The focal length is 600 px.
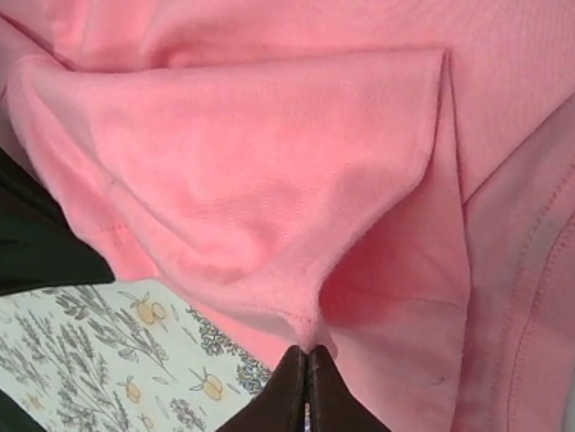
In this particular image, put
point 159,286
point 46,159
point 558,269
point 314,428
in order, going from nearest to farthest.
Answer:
point 314,428, point 558,269, point 46,159, point 159,286

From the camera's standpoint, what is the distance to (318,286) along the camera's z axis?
0.151 metres

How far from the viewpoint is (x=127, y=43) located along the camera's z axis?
0.712 feet

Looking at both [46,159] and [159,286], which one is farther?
[159,286]

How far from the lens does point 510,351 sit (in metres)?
0.168

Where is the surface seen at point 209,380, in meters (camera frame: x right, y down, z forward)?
(-0.036, 0.076, 0.270)

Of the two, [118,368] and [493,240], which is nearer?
[493,240]

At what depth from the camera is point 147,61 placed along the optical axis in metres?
0.206

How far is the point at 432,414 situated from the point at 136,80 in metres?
0.141

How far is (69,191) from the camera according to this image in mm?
244

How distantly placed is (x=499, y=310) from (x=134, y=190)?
0.123 m

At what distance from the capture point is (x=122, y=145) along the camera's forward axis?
0.671ft

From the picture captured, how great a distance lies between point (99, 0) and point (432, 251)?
14.1 cm

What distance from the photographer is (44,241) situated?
0.804 ft

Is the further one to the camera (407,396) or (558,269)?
(407,396)

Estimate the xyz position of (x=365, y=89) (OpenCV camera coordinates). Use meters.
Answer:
(0.021, -0.033, 0.163)

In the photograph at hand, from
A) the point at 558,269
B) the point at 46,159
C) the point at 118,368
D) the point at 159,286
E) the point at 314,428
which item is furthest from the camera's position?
the point at 118,368

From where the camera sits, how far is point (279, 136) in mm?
176

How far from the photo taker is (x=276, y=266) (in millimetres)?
160

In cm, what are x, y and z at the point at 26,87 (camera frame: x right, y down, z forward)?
(-10.0, -4.9, 24.0)

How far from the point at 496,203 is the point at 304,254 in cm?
5.3

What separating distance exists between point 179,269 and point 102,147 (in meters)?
0.051

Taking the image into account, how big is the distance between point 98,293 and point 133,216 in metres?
0.103
